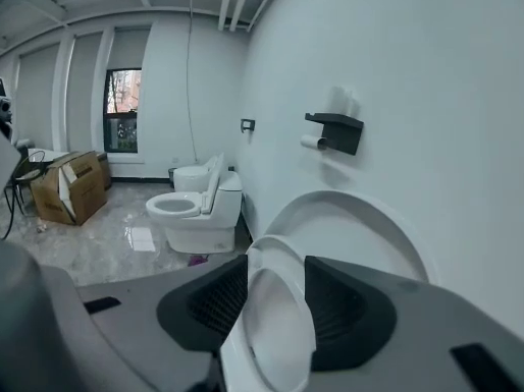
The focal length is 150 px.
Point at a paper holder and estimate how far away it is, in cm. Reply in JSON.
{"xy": [335, 131], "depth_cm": 48.2}
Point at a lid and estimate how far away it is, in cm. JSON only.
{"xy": [377, 225], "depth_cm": 17.7}
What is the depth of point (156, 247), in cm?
111.7
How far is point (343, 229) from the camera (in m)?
0.23
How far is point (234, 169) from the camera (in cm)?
228.7
